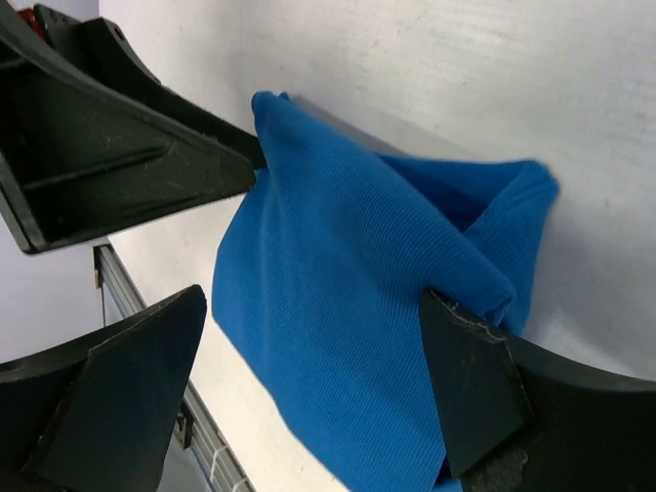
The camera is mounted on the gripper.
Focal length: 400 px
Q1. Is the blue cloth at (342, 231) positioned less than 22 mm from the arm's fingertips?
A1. No

